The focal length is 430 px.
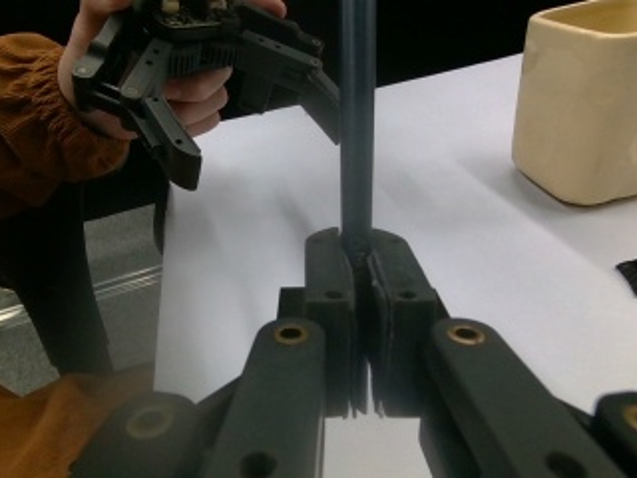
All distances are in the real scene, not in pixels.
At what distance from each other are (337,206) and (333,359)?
0.862 feet

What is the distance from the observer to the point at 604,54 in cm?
22.7

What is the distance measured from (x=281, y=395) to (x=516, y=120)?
0.312 meters

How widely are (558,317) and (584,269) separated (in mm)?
43

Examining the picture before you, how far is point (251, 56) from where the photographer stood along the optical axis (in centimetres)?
24.0

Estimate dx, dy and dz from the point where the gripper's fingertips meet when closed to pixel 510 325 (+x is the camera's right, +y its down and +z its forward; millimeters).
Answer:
(90, 38, 109)

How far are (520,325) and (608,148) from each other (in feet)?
0.410

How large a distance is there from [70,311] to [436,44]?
782 mm

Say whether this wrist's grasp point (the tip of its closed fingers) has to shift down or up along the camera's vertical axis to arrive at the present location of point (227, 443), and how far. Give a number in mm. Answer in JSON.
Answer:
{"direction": "down", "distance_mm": 17}

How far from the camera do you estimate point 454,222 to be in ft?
0.975

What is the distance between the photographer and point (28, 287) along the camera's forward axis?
1.383 feet

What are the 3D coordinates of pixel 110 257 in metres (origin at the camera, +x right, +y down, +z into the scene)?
(-0.744, 0.067, 1.533)

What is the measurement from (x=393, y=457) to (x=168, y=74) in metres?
0.205

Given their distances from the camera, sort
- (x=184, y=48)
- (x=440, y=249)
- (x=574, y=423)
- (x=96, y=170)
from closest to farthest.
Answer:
(x=574, y=423), (x=184, y=48), (x=440, y=249), (x=96, y=170)

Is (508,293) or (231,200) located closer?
(508,293)

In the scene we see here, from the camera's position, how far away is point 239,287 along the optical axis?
27.7 cm

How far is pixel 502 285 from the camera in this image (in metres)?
0.244

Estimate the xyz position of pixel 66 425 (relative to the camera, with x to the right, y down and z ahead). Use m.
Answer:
(-0.167, 0.123, 0.283)

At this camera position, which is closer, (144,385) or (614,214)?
(614,214)

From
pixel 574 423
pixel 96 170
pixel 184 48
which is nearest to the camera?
pixel 574 423

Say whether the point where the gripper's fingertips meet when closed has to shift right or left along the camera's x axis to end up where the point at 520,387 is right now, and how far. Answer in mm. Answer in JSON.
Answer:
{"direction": "right", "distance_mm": 20}

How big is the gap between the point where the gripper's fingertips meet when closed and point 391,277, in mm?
31

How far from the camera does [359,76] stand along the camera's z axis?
80 mm

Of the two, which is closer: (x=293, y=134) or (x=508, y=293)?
(x=508, y=293)

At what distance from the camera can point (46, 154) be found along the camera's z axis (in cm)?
28.1

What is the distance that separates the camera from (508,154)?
359mm

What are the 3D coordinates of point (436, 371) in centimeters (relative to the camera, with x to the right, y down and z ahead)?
(1.8, 2.0, 6.6)
